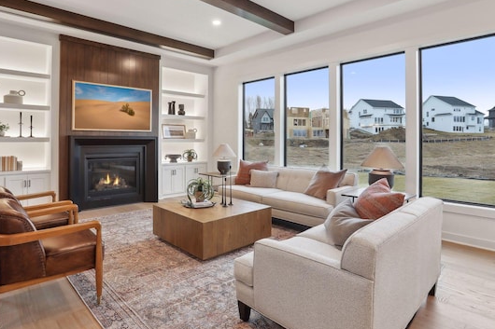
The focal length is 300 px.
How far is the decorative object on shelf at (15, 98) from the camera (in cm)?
481.2
